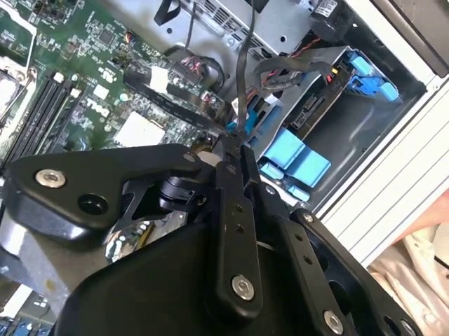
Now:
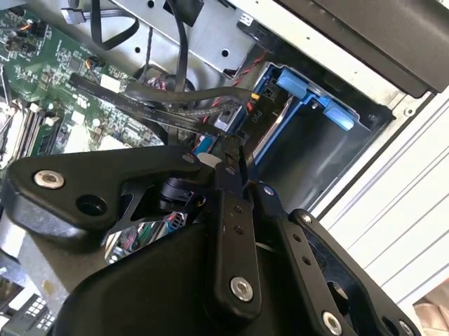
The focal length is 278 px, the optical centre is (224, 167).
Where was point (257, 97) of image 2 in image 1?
[336, 72]
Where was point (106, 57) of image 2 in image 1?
[140, 34]
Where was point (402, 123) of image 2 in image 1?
[430, 95]
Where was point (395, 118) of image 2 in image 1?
[427, 92]
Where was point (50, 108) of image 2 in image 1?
[73, 79]
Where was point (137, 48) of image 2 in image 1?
[169, 29]
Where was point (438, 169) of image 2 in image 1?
[397, 150]
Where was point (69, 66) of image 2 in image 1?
[99, 38]
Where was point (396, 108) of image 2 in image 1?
[428, 84]
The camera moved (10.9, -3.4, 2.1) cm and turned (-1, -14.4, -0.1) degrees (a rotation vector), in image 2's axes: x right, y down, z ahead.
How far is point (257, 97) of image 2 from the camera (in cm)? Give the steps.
Same point in image 1: (336, 72)
Lens distortion: small
With the camera's turn undone = (336, 72) rotated by (1, 14.4, 0.1) degrees = (430, 52)
Shift in x = 430 - 257 = 173 px
Pixels from centre = 430 - 224 = 206 px
Depth = (focal length · move right - pixels from centre · move ahead) / shift = (278 · 10.9 - 206 · 2.1) / 173 = (3030.2 - 432.6) / 173 = 2597.6 / 173 = 15.0 cm
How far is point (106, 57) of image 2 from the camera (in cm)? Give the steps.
Same point in image 1: (140, 34)
Lens distortion: small
With the camera's turn undone = (140, 34) rotated by (1, 14.4, 0.1) degrees = (212, 34)
Shift in x = 212 - 106 = 106 px
Pixels from centre = 212 - 224 = -12 px
Depth = (focal length · move right - pixels from centre · move ahead) / shift = (278 · 10.9 - (-12) · 2.1) / 106 = (3030.2 - (-25.2)) / 106 = 3055.4 / 106 = 28.8 cm
